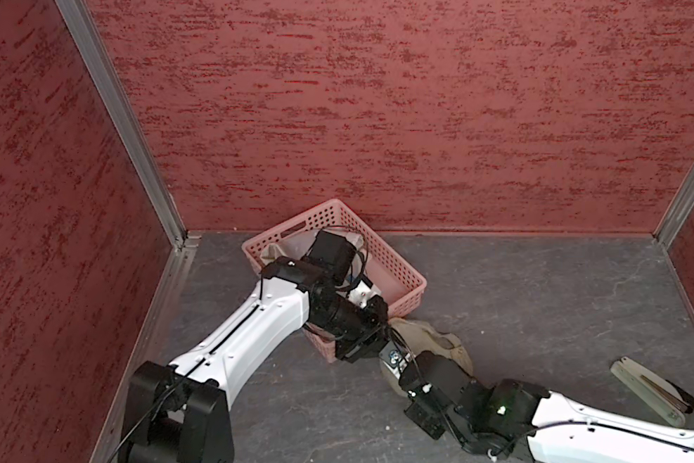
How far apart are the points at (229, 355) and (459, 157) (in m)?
0.743
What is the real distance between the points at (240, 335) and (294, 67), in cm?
60.4
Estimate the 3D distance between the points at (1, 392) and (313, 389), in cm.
47.6
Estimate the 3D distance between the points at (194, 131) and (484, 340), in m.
0.738
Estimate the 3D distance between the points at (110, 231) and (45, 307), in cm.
23.9
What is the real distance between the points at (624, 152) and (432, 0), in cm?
52.7
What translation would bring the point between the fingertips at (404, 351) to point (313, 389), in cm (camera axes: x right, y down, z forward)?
-17.2, 9.3, 14.7
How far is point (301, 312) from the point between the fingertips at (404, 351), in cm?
25.3
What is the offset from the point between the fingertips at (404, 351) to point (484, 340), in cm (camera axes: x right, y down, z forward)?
16.7, 0.8, 22.0
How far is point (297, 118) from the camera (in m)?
1.026
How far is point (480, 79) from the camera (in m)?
0.959
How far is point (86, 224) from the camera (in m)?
0.919
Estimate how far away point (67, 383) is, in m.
0.866
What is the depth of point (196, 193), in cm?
117.0
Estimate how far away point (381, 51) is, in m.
0.920
